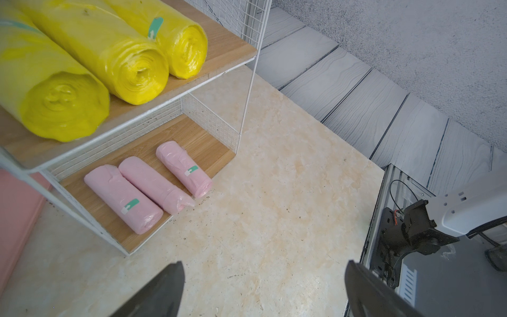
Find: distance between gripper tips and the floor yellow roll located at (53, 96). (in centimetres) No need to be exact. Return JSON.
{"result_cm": 17}
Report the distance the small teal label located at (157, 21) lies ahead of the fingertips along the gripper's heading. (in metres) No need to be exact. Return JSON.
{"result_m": 0.15}
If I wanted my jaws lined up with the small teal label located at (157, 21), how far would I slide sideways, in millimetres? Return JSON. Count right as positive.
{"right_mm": -97}
